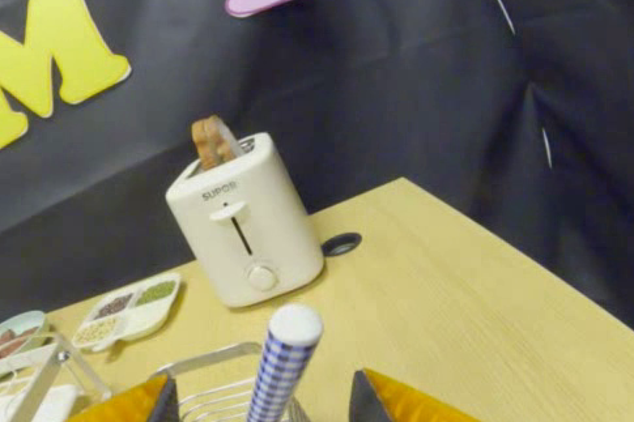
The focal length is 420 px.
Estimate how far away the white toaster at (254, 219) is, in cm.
42.0
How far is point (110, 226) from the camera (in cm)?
72.7
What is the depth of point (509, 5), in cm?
55.8
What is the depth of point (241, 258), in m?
0.405
